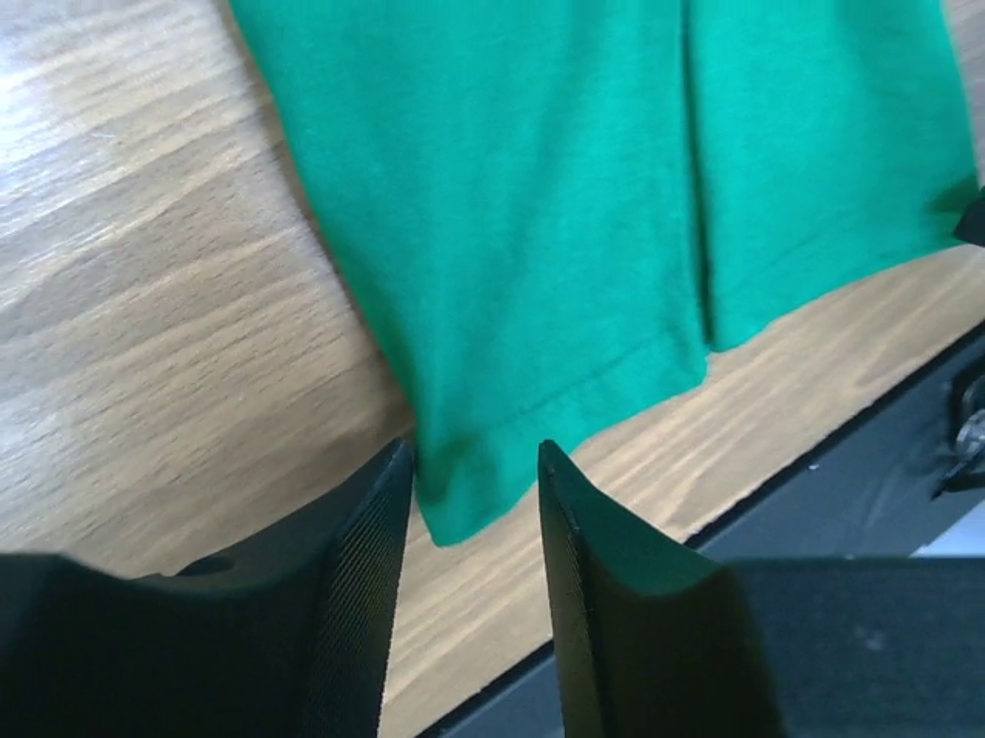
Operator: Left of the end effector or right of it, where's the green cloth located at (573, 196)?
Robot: For the green cloth located at (573, 196), it's right.
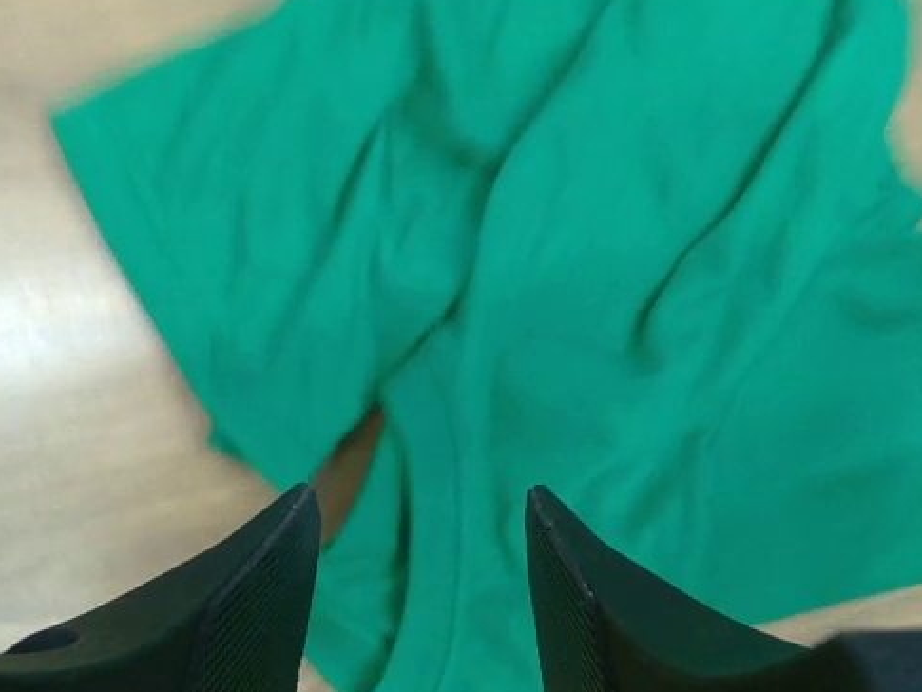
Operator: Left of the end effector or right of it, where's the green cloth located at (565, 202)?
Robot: For the green cloth located at (565, 202), it's right.
